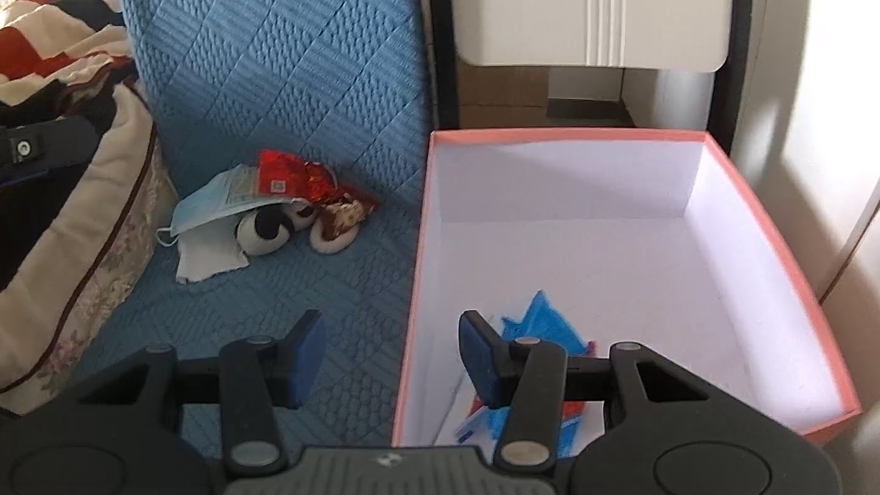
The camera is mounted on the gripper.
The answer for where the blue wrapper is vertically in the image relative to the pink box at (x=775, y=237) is down.
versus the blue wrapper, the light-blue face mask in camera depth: farther
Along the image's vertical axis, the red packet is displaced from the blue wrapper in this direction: up.
